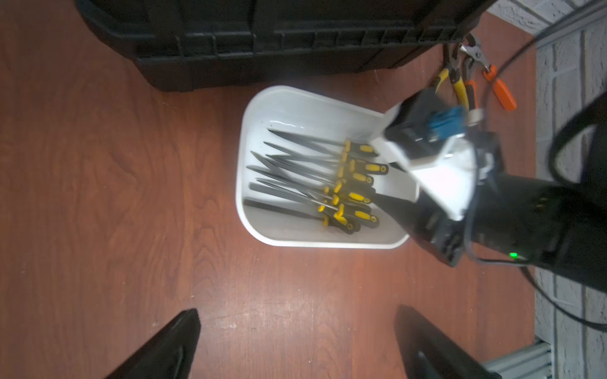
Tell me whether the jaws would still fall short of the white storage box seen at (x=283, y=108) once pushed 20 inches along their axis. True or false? false
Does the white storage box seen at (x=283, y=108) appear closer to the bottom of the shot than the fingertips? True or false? false
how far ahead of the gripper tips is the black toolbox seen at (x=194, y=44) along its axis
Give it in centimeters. about 13.5 centimeters
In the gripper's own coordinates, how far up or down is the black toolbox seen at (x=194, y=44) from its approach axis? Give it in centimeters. up 11.1 centimeters
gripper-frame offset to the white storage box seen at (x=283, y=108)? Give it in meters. left 0.020 meters / up 0.057 meters / forward 0.226 meters
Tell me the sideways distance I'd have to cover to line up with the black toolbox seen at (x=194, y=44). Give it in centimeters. left 8.1 centimeters
